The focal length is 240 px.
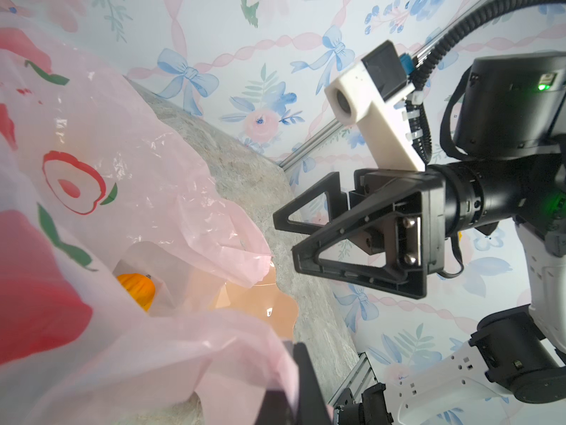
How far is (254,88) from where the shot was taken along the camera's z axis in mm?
685

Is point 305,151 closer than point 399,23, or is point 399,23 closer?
point 399,23

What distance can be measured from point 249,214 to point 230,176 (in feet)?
0.362

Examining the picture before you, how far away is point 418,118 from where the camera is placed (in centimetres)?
18.6

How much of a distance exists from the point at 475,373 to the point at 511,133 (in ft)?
1.135

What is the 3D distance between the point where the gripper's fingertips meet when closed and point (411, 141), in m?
0.158

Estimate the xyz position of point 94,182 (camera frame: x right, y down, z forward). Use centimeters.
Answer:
(-17.9, -2.6, 23.8)

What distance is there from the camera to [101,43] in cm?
48.0

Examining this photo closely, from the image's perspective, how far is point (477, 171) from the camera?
18.2cm

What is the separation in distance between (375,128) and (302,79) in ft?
2.049

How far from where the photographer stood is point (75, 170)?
0.228 m

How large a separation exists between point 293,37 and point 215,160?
0.350 meters

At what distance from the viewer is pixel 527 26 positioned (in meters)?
0.641

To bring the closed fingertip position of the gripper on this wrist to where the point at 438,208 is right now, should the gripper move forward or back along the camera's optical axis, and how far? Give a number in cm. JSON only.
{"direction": "forward", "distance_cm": 5.3}

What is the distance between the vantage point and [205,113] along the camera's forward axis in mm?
694

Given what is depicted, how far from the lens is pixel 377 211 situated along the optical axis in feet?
0.531

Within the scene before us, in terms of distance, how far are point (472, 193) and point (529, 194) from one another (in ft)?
0.178

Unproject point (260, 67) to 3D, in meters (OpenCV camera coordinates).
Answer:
(-0.057, -0.357, 0.639)

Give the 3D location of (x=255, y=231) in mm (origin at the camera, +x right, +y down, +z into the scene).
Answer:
(-33, 22, 294)

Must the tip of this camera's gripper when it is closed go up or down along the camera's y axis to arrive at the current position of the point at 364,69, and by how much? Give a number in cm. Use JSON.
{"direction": "up", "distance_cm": 14.4}

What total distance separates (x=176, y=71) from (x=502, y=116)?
625 mm

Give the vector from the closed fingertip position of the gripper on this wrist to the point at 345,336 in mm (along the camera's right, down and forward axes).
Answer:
(190, 310, 629)

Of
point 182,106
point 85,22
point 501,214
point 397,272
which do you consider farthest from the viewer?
point 182,106

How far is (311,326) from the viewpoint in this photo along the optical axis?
1.979ft

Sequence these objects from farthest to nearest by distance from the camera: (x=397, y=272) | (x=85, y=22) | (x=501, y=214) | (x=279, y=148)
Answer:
(x=279, y=148), (x=85, y=22), (x=501, y=214), (x=397, y=272)

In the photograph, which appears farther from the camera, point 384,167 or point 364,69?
point 384,167

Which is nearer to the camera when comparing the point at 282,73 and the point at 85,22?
the point at 85,22
